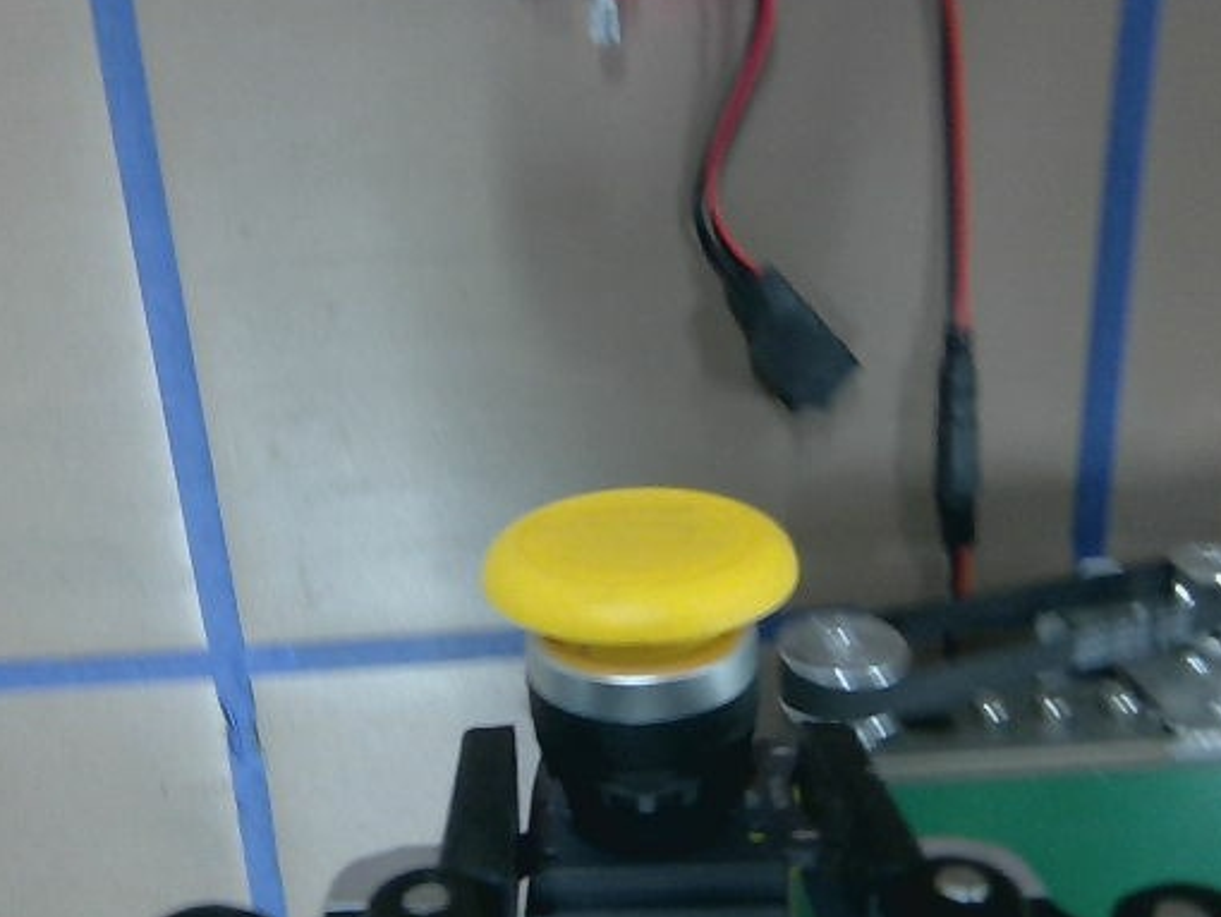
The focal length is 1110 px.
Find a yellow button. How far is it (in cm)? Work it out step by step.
Position in the image: (635, 566)
Edge pixels: (487, 567), (796, 567)
Span in pixels = 796 - 487 = 309 px
Physical span ~ 3.7 cm
Depth = focal length * physical span / span in pixels = 1110 * 3.7 / 309 = 13.3 cm
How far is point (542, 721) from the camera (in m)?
0.134
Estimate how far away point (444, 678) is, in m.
0.281
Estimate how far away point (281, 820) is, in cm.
29.1
